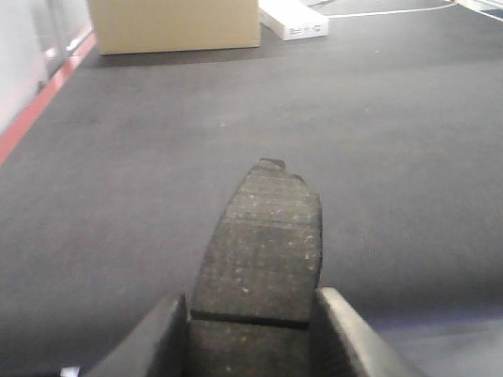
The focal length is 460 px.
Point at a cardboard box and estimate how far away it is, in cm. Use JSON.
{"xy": [173, 24], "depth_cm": 124.7}
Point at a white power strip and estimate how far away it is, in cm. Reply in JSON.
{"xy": [292, 19], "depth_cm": 136.1}
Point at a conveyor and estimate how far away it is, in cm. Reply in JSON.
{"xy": [412, 142], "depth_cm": 73.9}
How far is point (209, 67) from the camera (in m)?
1.154
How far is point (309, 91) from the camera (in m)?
0.964
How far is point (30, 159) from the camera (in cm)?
74.8
